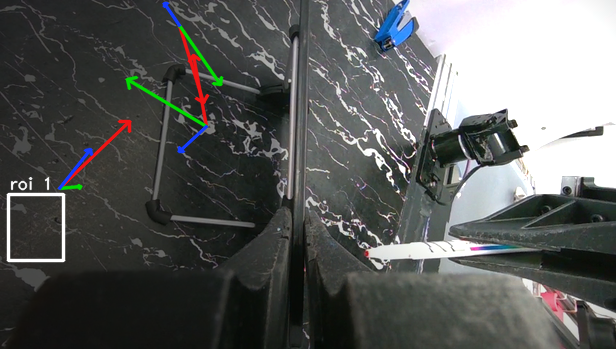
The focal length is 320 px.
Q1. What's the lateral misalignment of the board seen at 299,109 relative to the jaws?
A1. 0.1 cm to the right.

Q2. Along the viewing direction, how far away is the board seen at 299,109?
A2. About 15.1 cm.

